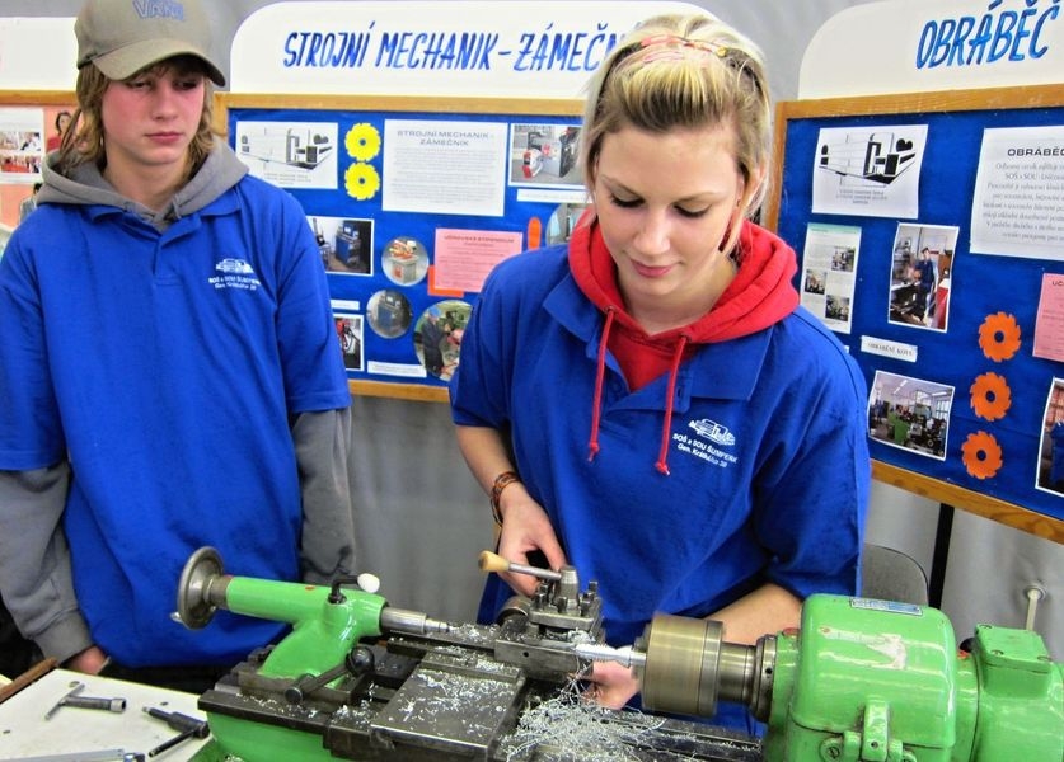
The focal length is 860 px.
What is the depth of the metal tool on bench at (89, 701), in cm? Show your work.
Opposite edges: (45, 714), (126, 706)
True span ~ 12.8 cm
Span in pixels = sqrt((126 - 45)**2 + (714 - 706)**2) = 81 px
Depth = focal length * true span / span in pixels = 860 * 12.8 / 81 = 135.9 cm
